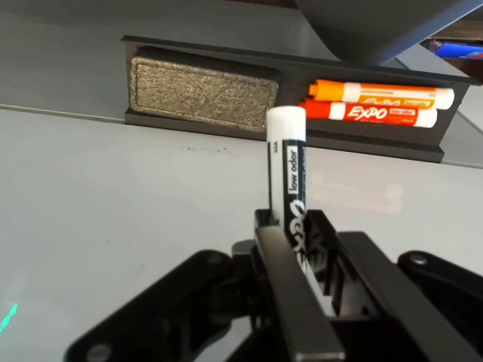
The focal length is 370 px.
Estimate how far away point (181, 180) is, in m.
0.287
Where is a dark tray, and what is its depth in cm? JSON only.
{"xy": [384, 140], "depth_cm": 35.7}
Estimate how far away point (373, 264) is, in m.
0.114
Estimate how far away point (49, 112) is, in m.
0.366
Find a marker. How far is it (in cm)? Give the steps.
Pixel: (400, 96)
Endpoints: (309, 89), (453, 99)
Span in the image = √((453 − 309)² + (99 − 89)²) = 144 px
Actual span ≈ 12.4 cm
Depth = focal length × actual span / span in the image = 370 × 12.4 / 144 = 31.9 cm
